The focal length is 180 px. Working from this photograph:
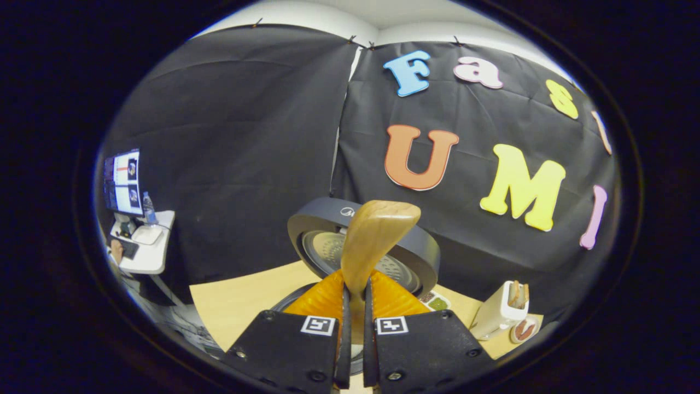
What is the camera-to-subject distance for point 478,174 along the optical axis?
21.84 inches

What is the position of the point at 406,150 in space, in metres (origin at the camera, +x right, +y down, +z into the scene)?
(0.238, -0.246, 0.717)

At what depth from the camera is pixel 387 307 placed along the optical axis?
0.084 metres

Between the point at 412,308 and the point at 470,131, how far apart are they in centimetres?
75.6

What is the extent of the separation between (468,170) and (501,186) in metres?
0.164

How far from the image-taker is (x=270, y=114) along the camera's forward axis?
2.689 ft

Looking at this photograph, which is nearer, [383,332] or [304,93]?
[383,332]

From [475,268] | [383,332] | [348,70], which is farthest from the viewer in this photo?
[348,70]

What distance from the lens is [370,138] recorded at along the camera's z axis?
30.96 inches

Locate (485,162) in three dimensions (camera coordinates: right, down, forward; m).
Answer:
(0.529, -0.169, 0.531)

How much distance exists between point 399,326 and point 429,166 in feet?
2.361

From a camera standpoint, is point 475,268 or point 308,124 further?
point 308,124

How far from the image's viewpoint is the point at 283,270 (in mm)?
575

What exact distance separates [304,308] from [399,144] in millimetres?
773

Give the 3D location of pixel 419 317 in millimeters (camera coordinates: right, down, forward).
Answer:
(33, 64, 62)

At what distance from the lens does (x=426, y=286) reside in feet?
0.529

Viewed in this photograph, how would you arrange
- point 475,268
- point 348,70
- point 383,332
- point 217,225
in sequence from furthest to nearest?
point 217,225
point 348,70
point 475,268
point 383,332

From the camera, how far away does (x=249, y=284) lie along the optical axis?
1.463 feet

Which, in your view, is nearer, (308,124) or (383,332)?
(383,332)

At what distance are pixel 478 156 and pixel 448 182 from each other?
18.3cm

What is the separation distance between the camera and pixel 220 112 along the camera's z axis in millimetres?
669

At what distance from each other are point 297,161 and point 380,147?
0.422m

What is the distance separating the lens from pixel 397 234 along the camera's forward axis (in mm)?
89
